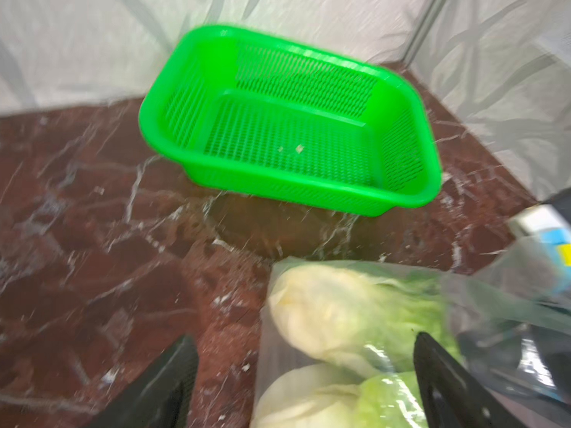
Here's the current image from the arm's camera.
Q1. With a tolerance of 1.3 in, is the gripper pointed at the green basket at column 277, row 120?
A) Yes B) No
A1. B

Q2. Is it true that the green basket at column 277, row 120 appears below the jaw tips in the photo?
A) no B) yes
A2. A

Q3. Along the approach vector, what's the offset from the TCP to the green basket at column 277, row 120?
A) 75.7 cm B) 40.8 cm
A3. B

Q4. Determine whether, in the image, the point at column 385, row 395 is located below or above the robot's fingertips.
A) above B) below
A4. B

